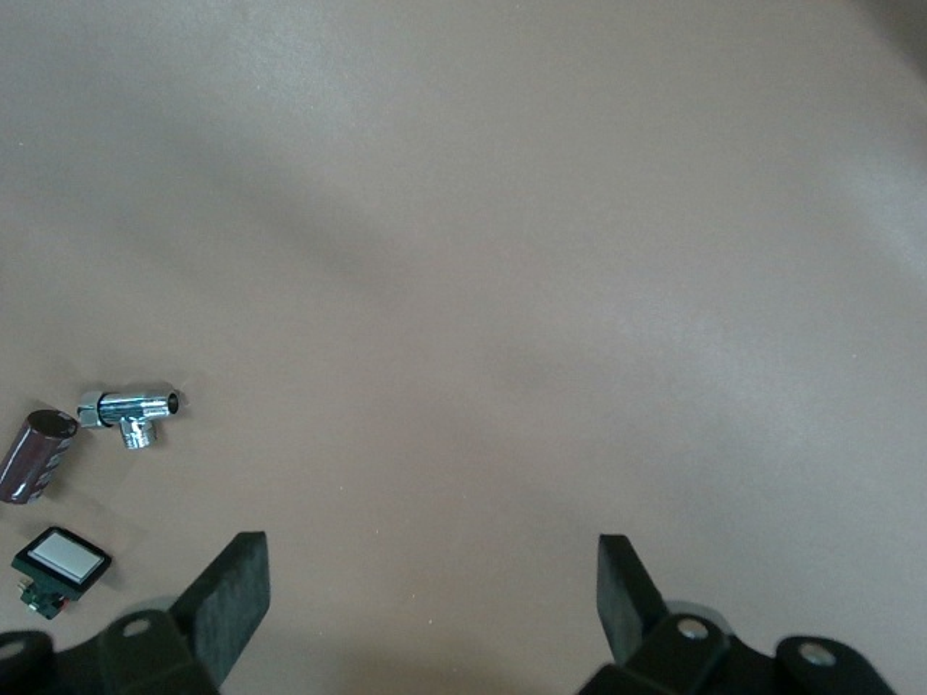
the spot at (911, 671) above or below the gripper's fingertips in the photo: below
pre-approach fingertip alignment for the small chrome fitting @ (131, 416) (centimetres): left by 21.2; up by 0.3
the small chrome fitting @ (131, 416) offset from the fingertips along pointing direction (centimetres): 20.3
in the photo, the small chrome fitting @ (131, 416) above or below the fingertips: above
